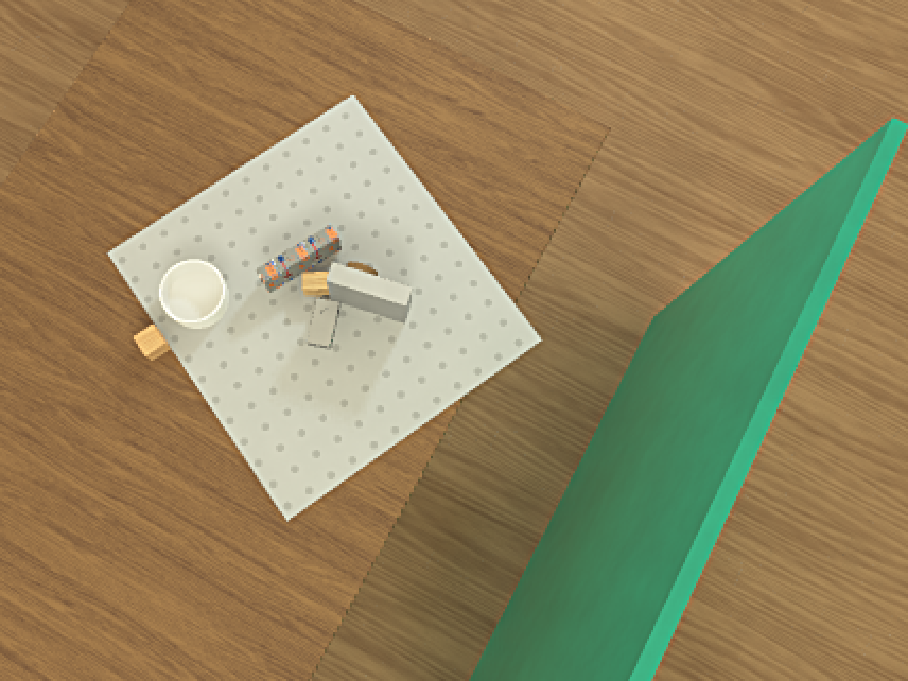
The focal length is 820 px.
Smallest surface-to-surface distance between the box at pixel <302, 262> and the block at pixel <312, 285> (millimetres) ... 9 mm
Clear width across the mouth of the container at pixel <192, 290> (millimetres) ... 86 mm
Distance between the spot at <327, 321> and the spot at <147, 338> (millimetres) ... 253 mm
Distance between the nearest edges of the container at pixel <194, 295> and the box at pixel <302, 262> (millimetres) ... 49 mm
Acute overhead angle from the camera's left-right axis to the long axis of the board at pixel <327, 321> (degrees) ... 80°
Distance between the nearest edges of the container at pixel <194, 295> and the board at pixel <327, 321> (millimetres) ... 125 mm
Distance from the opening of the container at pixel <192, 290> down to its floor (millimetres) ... 34 mm
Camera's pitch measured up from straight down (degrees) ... 14°
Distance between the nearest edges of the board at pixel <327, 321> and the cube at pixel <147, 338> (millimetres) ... 196 mm
